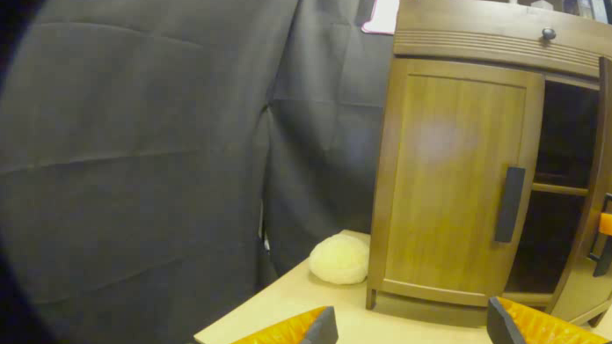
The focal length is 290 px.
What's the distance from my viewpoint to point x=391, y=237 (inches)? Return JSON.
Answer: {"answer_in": 19.5}
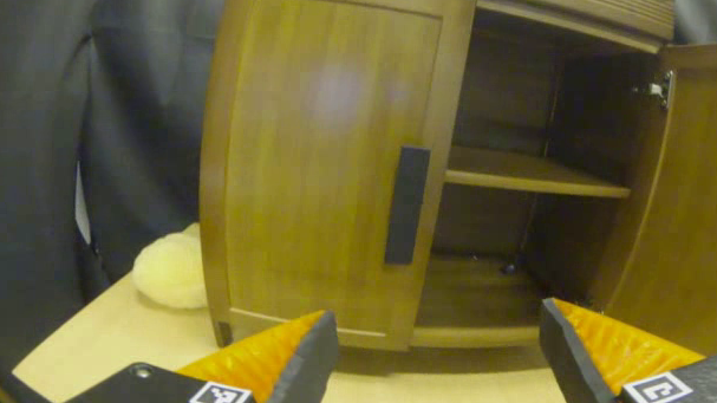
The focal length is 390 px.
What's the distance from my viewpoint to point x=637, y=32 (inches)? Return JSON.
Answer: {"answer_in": 13.0}
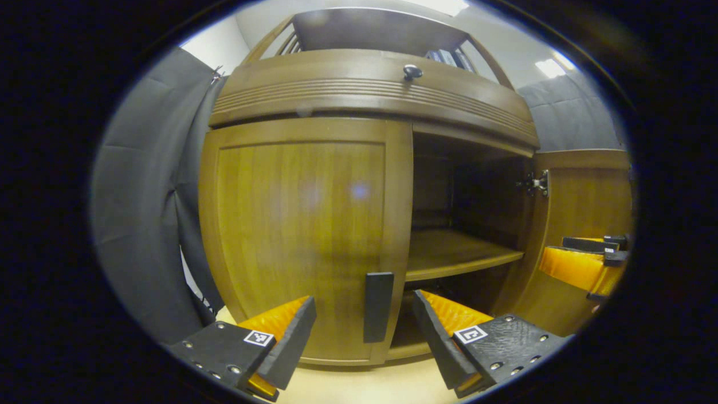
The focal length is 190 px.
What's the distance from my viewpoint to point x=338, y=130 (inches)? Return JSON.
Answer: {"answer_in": 7.5}
